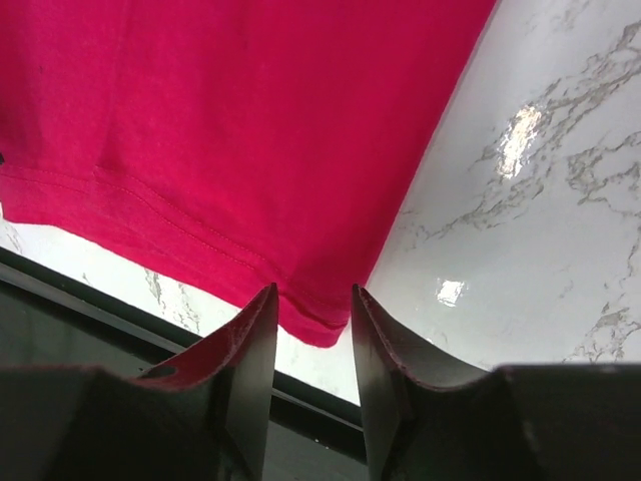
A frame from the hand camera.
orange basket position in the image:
No orange basket visible.
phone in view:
No.
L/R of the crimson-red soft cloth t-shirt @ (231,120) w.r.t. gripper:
Left.
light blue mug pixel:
Not in frame.
